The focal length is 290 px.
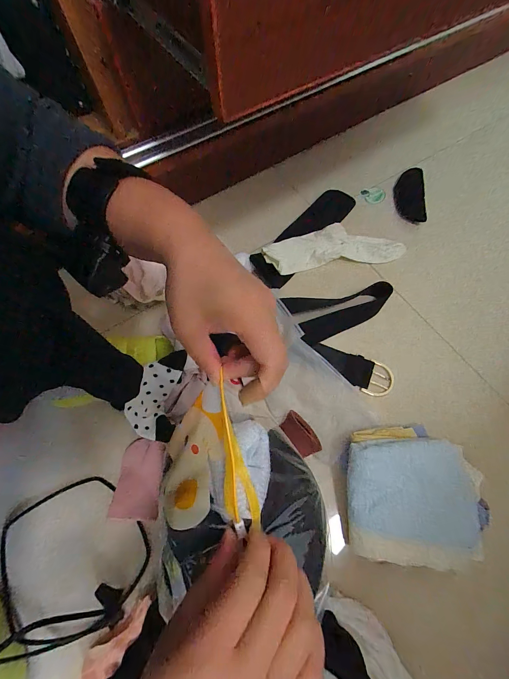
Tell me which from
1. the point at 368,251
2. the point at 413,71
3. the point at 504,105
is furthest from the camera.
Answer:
the point at 504,105

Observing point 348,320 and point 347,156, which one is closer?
point 348,320

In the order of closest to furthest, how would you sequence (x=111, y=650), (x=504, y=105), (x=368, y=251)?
(x=111, y=650) < (x=368, y=251) < (x=504, y=105)

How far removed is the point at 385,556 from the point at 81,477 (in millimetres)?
439

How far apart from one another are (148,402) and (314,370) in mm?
265

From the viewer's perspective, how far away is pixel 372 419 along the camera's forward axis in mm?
462

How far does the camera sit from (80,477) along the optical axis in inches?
17.33

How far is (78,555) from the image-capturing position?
404 millimetres

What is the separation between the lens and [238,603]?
15.3 centimetres

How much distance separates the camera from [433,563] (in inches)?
14.35

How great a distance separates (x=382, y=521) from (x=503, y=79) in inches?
40.54

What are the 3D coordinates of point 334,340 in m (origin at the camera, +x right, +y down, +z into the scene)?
(0.141, 0.001, 0.509)

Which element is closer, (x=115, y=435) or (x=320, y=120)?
(x=115, y=435)

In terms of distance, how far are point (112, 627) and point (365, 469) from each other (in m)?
0.373

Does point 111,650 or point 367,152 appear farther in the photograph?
point 367,152

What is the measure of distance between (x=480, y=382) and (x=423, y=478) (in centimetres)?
20.9

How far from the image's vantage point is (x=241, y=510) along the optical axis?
0.199 meters

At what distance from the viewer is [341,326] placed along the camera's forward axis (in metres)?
0.509

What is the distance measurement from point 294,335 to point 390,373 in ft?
0.618

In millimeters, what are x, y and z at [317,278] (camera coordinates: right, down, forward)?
(122, -119, 561)

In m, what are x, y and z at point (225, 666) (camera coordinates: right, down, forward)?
(-0.014, 0.155, 0.136)

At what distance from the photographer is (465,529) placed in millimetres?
364

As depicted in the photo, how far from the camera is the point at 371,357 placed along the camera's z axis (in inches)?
19.32
